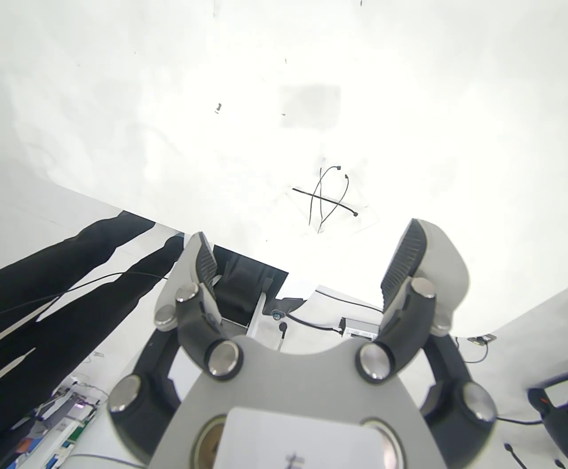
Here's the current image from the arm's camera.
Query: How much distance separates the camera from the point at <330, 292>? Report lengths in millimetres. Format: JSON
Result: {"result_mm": 1308}
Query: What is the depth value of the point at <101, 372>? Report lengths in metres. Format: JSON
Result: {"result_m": 2.497}
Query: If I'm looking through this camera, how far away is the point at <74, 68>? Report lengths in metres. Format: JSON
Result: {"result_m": 0.230}
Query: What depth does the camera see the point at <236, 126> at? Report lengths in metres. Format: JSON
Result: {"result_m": 0.234}
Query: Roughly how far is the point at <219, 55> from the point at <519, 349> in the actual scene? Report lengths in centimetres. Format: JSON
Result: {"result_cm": 209.6}
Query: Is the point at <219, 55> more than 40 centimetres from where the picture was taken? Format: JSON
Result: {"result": false}
